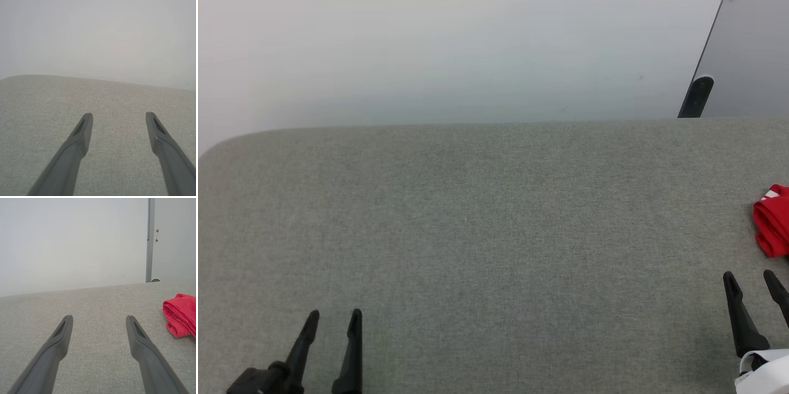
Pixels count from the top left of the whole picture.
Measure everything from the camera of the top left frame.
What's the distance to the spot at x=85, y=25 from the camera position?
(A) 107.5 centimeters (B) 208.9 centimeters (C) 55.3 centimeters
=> C
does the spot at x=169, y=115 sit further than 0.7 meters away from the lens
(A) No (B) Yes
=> A
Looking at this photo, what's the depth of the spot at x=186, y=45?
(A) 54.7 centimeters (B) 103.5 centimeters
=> A
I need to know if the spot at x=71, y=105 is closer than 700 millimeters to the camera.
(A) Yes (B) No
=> A
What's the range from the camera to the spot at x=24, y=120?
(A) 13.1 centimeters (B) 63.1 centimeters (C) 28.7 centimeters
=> C
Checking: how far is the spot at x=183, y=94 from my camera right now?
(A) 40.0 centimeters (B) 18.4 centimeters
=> A
